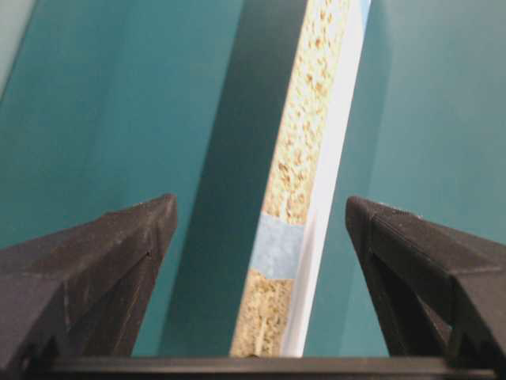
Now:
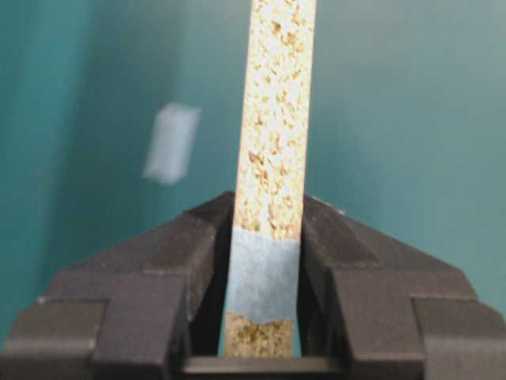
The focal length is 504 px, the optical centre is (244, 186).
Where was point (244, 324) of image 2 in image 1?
moved
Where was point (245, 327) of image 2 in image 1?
moved
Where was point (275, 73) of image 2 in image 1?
moved
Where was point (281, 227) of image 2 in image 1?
moved
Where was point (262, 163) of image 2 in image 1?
moved
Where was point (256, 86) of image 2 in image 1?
moved
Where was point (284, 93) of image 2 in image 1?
moved
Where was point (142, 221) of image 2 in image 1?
hidden
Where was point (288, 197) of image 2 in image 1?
moved
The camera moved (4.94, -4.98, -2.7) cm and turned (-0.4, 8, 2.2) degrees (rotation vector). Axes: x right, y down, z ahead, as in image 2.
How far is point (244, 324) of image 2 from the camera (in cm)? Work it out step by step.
Match in image 1: it moved, so can't triangulate
Depth ≈ 11.2 cm
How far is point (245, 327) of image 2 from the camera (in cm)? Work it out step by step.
Match in image 1: it moved, so can't triangulate
Depth ≈ 11.2 cm
